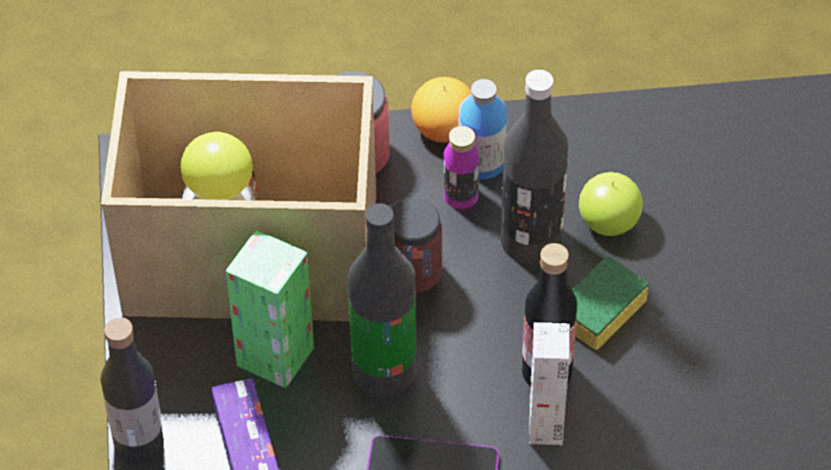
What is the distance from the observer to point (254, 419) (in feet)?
9.160

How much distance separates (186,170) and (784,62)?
5.082 ft

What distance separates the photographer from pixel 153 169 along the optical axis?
3.010 m

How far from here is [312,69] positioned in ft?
13.403

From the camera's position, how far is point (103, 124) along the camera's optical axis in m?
4.014

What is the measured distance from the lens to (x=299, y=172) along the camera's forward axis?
3.005 m

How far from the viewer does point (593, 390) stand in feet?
9.383

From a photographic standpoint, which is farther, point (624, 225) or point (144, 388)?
point (624, 225)

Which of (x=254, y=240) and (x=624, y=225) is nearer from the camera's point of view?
(x=254, y=240)

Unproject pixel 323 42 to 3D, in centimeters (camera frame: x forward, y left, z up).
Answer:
(412.2, 15.6, 32.8)

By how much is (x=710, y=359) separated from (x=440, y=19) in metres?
1.405

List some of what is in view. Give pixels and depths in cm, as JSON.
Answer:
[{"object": "jar", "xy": [419, 239], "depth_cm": 286.3}, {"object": "box", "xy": [270, 308], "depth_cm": 274.5}]

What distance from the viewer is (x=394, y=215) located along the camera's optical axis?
288.3 centimetres

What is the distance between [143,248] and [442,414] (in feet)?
1.314

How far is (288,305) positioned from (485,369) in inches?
10.57

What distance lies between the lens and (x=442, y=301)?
294.1cm

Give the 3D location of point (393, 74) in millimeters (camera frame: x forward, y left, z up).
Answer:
(4076, 37, 270)
